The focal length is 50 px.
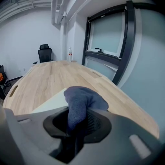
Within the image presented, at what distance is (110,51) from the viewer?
639mm

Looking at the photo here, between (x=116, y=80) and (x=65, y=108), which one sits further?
(x=116, y=80)

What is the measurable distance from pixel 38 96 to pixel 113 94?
0.393 metres

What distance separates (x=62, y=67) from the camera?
0.489 m

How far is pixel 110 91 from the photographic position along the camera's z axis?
27.2 centimetres

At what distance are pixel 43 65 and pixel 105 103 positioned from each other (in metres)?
0.770

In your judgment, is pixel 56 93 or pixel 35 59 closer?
pixel 56 93

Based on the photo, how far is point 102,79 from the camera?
15.27 inches

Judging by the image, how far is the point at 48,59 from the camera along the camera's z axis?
4.638ft

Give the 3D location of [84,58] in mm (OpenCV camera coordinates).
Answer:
(53, -621, 1181)

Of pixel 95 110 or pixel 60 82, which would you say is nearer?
pixel 95 110

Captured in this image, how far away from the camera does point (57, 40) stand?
4.358ft

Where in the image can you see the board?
[50,103]

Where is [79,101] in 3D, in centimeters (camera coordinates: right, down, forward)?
(-0.5, 3.5, 8.6)

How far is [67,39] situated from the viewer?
4.054 feet

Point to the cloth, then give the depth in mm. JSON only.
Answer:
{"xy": [82, 101], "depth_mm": 90}

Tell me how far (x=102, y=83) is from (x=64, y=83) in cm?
25.5

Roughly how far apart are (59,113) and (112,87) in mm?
348

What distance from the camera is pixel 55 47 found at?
143.8 centimetres
